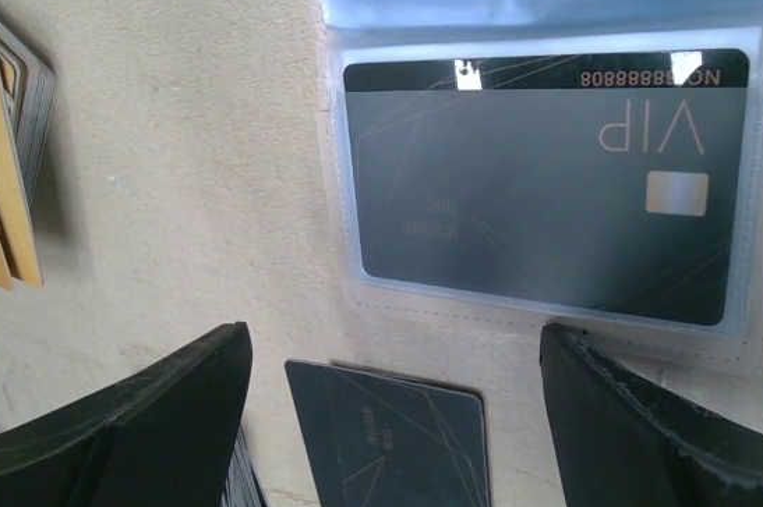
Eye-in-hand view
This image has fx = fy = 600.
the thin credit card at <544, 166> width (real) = 5 centimetres
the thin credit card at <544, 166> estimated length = 9 centimetres
